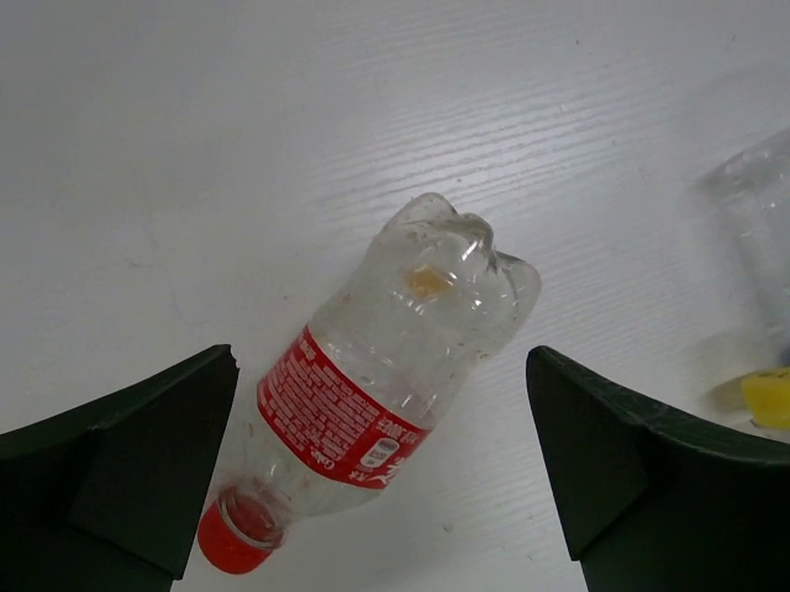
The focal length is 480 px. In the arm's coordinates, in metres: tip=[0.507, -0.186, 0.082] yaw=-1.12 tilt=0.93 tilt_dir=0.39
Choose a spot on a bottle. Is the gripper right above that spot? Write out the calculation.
Bottle: pixel (435, 301)
Spot straight below the gripper: (378, 353)
Offset right in the picture ≈ 0.019 m
Offset up in the picture ≈ 0.016 m
Picture right, in the arm's axes = (cos(yaw), sin(yaw)) = (cos(-1.12), sin(-1.12)) = (0.436, -0.900)
Picture up, in the arm's axes = (-sin(yaw), cos(yaw)) = (0.900, 0.436)
Move = offset right × picture right + offset up × picture up = 0.019 × (0.436, -0.900) + 0.016 × (0.900, 0.436) = (0.023, -0.010) m
New position = tip + move = (0.507, -0.186) + (0.023, -0.010) = (0.530, -0.196) m
Length of the move = √(0.023² + (-0.010)²) = 0.025 m
Lined up (within 0.02 m)? 0.025 ≥ 0.02, so no
